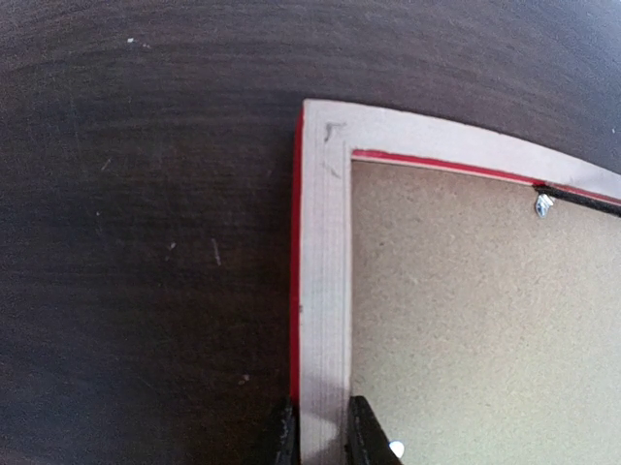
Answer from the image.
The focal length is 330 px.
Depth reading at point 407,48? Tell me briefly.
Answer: The camera is separated from point 407,48 by 12.9 cm.
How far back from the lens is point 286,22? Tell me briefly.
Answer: Seen from the camera, point 286,22 lies at a depth of 11.8 cm.
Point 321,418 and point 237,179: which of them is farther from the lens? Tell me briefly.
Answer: Between point 321,418 and point 237,179, the object deeper in the scene is point 237,179.
